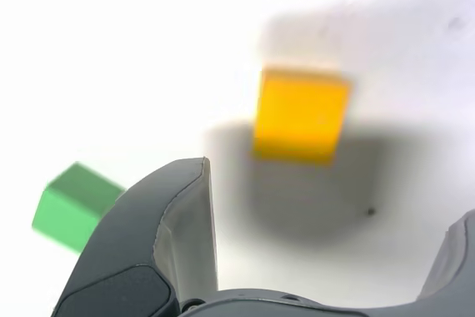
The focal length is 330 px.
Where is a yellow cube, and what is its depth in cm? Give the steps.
Location: (302, 115)
Endpoints: (256, 110), (344, 119)
Size in pixels = √((344 - 256)² + (119 - 110)²) = 88 px
True size ≈ 4.1 cm
Depth = focal length × true size / size in pixels = 330 × 4.1 / 88 = 15.4 cm
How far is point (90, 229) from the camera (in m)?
0.210
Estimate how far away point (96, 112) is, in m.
0.211
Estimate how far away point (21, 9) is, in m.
0.186
